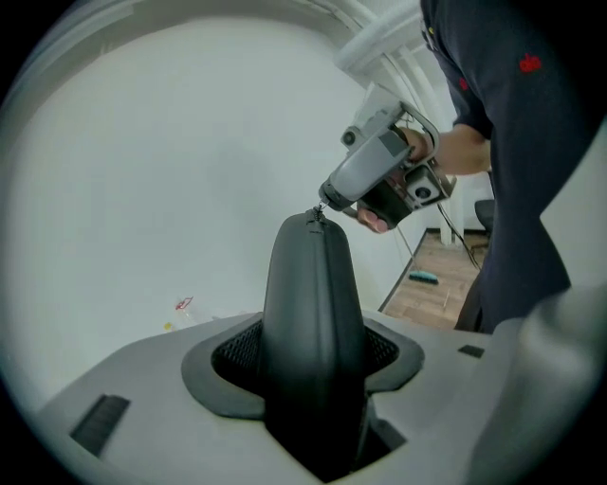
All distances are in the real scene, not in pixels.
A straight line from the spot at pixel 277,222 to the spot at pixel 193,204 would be 0.333 m long.
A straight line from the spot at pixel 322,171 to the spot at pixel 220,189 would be 0.494 m long.
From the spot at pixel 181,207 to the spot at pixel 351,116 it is 1.149 m.
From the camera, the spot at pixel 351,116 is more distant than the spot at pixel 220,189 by 0.322 m.
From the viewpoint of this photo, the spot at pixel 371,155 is 0.098 m away.
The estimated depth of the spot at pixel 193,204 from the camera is 0.427 m.
